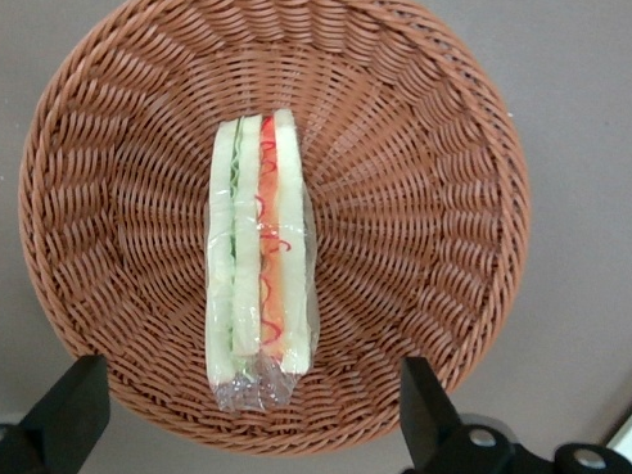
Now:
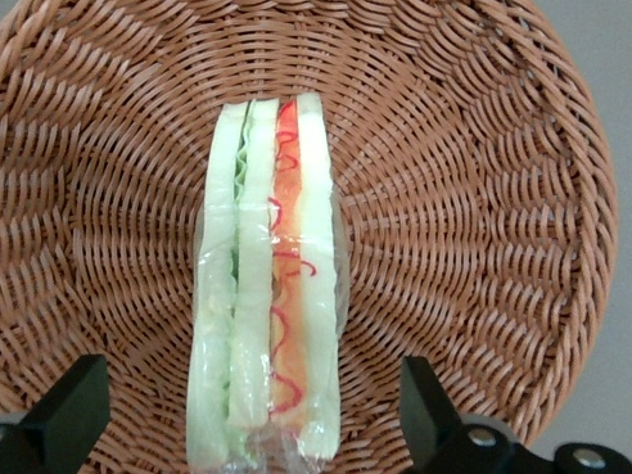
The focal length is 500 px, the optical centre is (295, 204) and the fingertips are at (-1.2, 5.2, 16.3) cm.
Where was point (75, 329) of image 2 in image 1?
[127, 301]
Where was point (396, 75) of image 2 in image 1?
[354, 84]
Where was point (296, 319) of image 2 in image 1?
[276, 282]
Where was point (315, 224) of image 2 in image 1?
[289, 212]
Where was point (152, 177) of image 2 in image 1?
[172, 181]
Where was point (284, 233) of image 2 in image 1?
[267, 221]
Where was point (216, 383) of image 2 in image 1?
[224, 329]
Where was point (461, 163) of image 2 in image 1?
[413, 150]
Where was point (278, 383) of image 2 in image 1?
[265, 326]
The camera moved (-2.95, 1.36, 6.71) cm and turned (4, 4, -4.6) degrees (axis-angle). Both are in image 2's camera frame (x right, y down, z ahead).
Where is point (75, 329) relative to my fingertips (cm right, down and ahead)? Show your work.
Same point in image 1: (127, 301)
Lens distortion: small
With the camera's turn undone = (127, 301) rotated by (-4, -4, 4.6) degrees = (75, 325)
Shift in y = 325 - 329 = -4 px, too small to triangulate
Estimated depth: about 25.6 cm
Right of the camera = (x - centre x) * depth / focal length = (75 - 295) * 25.6 / 500 = -11.3 cm
Down from the camera = (y - centre y) * depth / focal length = (329 - 204) * 25.6 / 500 = 6.4 cm
Offset = (right, down, depth) - fingertips = (-11.3, 6.4, 25.6) - (-1.2, 5.2, 16.3) = (-10.1, 1.2, 9.3) cm
Between the fingers? no
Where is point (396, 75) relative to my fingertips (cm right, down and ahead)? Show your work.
Same point in image 1: (354, 84)
Lens distortion: small
With the camera's turn undone = (354, 84) rotated by (-4, -4, 4.6) degrees = (326, 125)
Shift in x = 326 - 396 = -70 px
Pixels from centre = 326 - 295 = 31 px
Depth = (focal length * move right - pixels from centre * move ahead) / shift = (500 * (-2.95) - 31 * 6.71) / (-70) = (-1475 - 208.01) / (-70) = -1683.01 / (-70) = 24.0 cm
Right of the camera = (x - centre x) * depth / focal length = (396 - 295) * 24.0 / 500 = 4.8 cm
Down from the camera = (y - centre y) * depth / focal length = (75 - 204) * 24.0 / 500 = -6.2 cm
Offset = (right, down, depth) - fingertips = (4.8, -6.2, 24.0) - (-1.2, 5.2, 16.3) = (6.0, -11.4, 7.7) cm
Between the fingers? no
